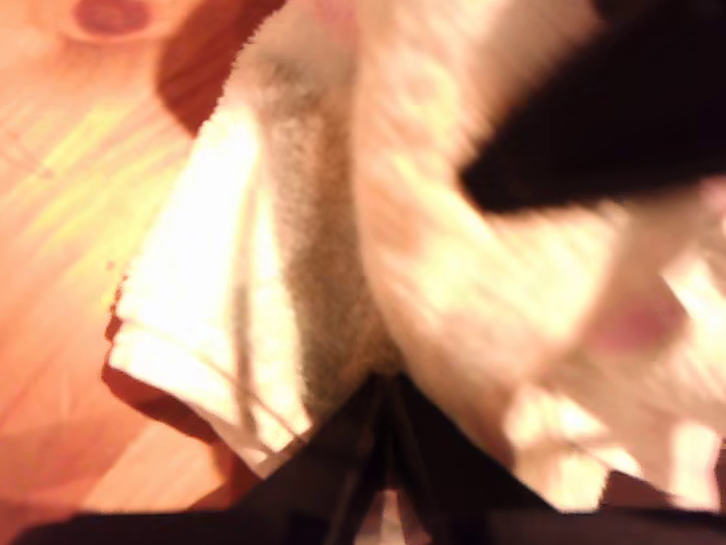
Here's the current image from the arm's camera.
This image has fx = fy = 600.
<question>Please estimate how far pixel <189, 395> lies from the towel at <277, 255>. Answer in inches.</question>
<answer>~1.3 inches</answer>
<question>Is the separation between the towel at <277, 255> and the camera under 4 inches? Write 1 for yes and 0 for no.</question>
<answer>0</answer>
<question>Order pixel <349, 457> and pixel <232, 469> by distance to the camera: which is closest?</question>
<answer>pixel <349, 457></answer>
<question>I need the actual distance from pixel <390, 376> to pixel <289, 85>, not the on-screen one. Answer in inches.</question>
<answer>~2.6 inches</answer>
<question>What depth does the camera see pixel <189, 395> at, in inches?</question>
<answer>~4.6 inches</answer>
